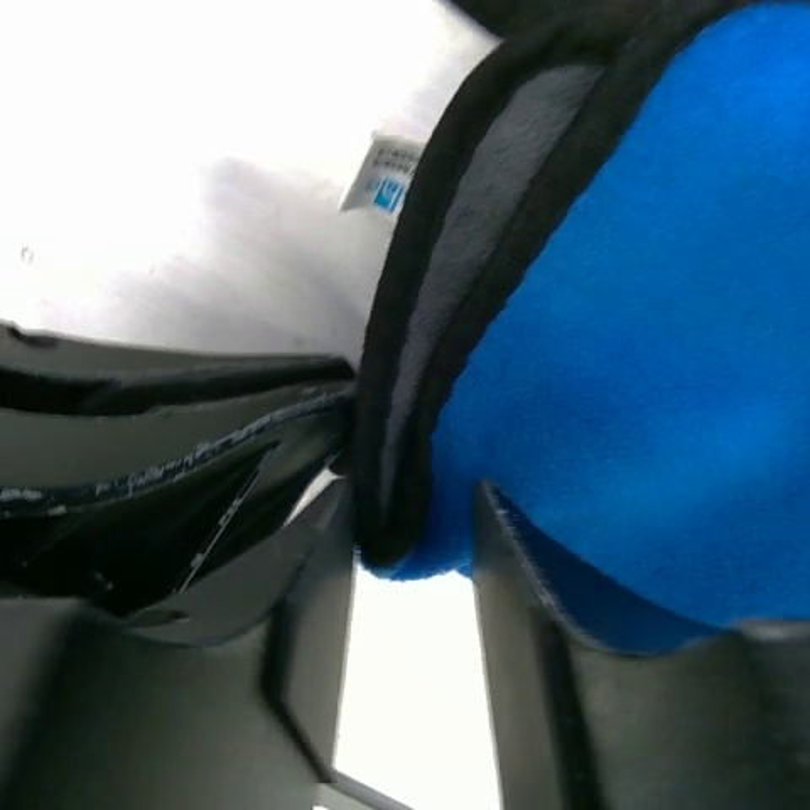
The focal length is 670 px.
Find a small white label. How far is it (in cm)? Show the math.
Pixel: (380, 186)
Endpoints: (370, 208), (396, 138)
Size in the image = sqrt((396 - 370)^2 + (208 - 138)^2) = 75 px
True size: about 1.7 cm
Depth = focal length * true size / size in the image = 670 * 1.7 / 75 = 15.2 cm
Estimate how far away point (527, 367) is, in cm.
14.6
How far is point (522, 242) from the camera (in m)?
0.138
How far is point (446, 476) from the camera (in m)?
0.159
